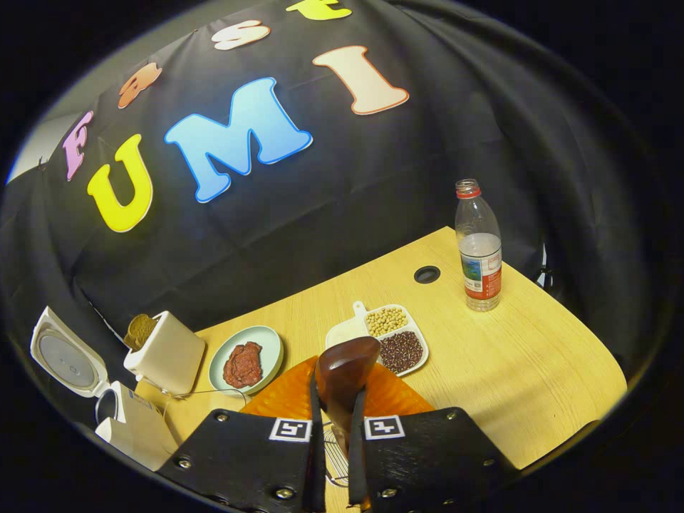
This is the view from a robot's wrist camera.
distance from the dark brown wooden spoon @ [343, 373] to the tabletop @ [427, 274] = 0.384 m
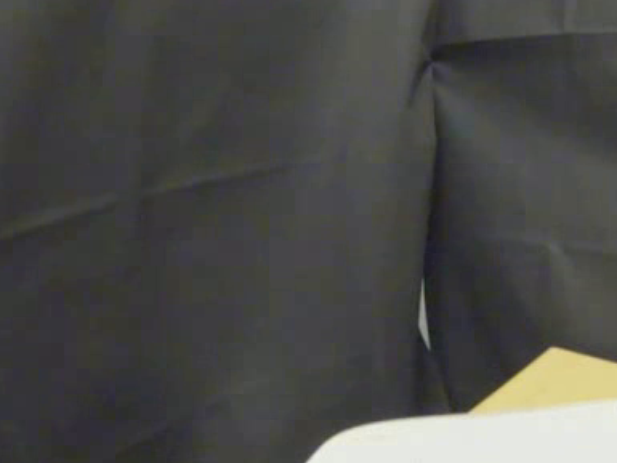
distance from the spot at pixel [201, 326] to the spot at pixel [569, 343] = 0.617 m
